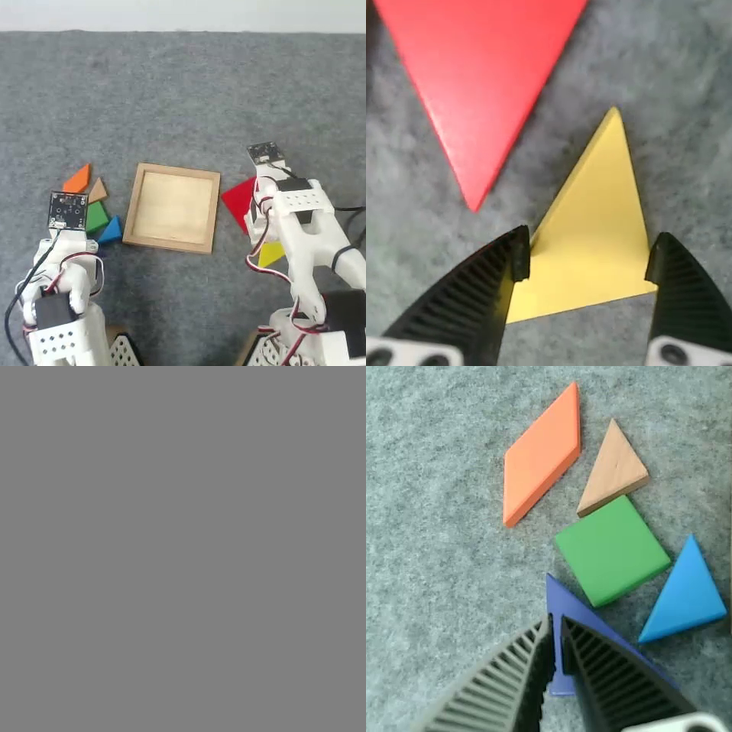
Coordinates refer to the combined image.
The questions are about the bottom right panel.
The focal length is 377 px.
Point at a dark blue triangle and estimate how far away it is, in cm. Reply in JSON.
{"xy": [560, 600], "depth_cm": 14.2}
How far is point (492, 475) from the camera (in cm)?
17.9
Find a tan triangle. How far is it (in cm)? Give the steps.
Pixel: (615, 471)
Opposite edges: (593, 466), (642, 484)
Size in the image = sqrt((642 - 593)**2 + (484 - 466)**2) = 52 px
Physical size ~ 2.3 cm
Depth = focal length * physical size / size in the image = 377 * 2.3 / 52 = 16.7 cm
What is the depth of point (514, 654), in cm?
10.8
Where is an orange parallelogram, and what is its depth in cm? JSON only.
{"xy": [541, 453], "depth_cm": 17.1}
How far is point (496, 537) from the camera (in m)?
0.17
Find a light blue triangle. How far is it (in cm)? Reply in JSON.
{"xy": [687, 597], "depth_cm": 13.7}
